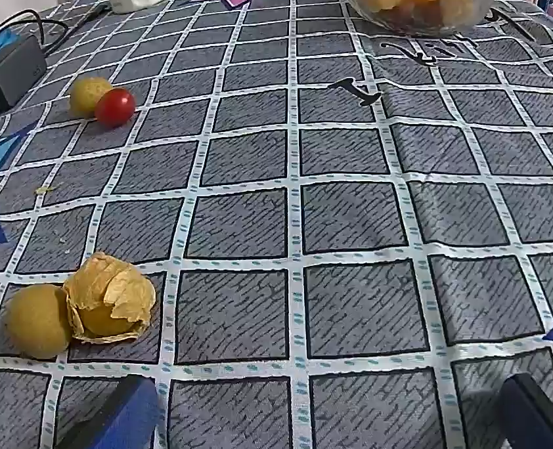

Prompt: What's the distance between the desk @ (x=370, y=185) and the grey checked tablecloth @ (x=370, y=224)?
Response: 2.1 cm

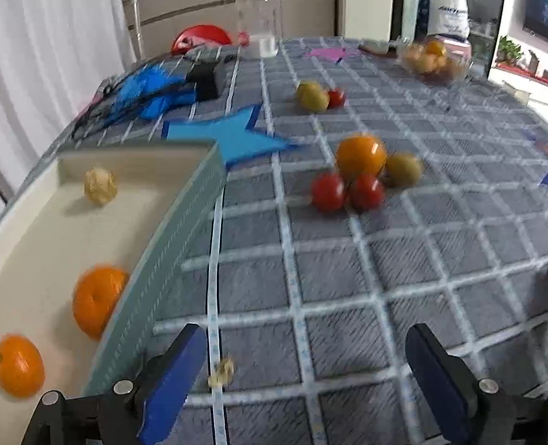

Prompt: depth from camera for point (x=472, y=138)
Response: 23.6 cm

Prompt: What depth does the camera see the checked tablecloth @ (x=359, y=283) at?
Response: 14.3 cm

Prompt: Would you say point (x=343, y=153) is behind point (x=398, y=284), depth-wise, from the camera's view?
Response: yep

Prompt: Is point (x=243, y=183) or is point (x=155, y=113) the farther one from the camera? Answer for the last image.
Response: point (x=155, y=113)

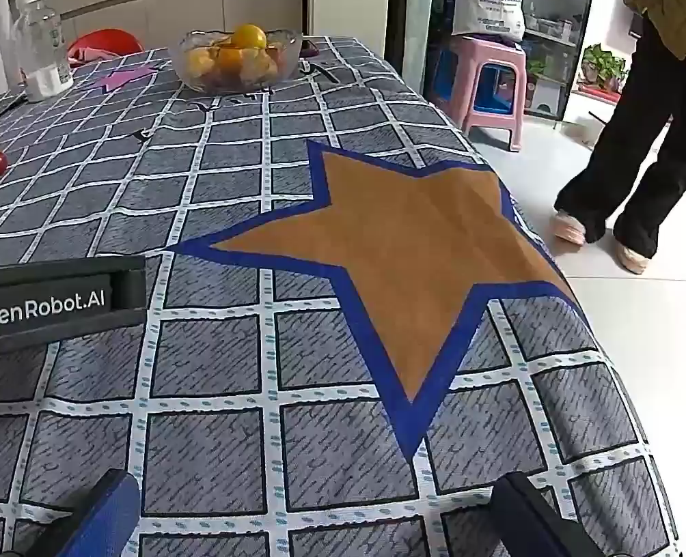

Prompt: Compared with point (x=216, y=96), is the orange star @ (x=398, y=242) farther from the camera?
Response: nope

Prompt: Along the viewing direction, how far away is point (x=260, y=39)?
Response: 35.6 cm

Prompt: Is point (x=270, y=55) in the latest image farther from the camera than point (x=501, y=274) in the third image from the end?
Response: yep

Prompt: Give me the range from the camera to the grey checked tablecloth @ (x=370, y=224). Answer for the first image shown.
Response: 14.6 cm

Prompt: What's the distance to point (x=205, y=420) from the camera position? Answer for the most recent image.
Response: 11.8 cm

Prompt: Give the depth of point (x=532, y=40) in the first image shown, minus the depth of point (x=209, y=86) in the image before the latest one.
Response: -7.0 cm

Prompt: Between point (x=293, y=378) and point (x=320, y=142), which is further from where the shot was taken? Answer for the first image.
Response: point (x=320, y=142)

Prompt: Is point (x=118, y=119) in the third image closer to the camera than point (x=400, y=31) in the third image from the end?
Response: nope

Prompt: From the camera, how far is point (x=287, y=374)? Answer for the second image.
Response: 11.5 cm

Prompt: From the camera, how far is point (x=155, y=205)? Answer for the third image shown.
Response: 20.7 cm

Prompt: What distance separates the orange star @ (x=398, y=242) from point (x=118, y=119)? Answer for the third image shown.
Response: 28.2 cm

